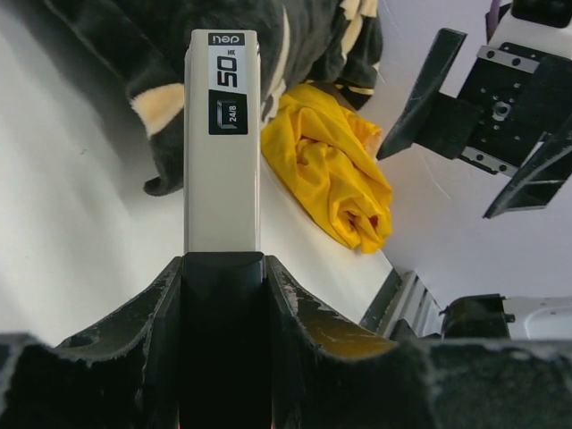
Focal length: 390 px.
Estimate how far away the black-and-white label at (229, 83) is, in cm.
13.7
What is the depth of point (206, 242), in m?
0.124
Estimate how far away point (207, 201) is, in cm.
12.6
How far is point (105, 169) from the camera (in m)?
0.349
